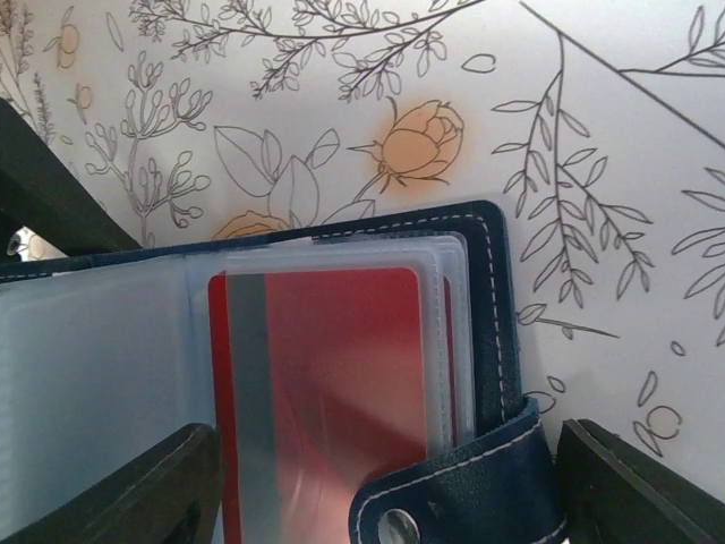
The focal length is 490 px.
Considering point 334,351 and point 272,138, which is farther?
point 272,138

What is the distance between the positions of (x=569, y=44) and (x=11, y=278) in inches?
5.02

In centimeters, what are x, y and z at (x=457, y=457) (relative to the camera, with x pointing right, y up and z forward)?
(1.8, -3.5, 8.9)

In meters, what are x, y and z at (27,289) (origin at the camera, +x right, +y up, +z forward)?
(-0.067, -0.004, 0.100)

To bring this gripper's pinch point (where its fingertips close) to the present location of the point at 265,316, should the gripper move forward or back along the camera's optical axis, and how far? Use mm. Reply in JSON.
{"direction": "forward", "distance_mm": 17}

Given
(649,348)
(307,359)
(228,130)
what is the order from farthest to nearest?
(228,130) > (307,359) > (649,348)

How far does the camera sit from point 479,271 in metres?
0.099

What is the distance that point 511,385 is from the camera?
0.317 feet

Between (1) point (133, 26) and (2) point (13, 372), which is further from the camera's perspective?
(1) point (133, 26)

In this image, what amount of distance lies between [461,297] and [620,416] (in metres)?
0.038

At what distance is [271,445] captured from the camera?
11.3 cm

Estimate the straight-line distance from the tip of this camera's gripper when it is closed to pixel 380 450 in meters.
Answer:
0.007

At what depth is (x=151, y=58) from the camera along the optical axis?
0.144 m

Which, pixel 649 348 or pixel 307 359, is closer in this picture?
pixel 649 348

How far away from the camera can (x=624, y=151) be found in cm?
8.8

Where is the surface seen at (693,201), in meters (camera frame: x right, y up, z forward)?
(0.059, 0.013, 0.083)

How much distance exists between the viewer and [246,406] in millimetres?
116

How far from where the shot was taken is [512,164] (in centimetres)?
9.8

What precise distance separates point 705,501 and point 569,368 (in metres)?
0.037

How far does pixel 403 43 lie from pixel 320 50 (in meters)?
0.022

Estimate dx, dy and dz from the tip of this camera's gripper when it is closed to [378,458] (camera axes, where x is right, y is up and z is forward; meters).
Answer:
(-0.003, -0.004, 0.007)

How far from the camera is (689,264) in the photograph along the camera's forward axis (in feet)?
0.276

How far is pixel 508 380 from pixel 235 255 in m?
0.068

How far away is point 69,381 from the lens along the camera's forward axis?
104 mm

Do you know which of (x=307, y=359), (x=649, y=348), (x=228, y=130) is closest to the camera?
(x=649, y=348)

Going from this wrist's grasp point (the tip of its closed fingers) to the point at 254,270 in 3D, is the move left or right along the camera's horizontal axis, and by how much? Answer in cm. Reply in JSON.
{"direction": "left", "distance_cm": 3.1}

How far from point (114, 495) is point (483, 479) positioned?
0.060 meters
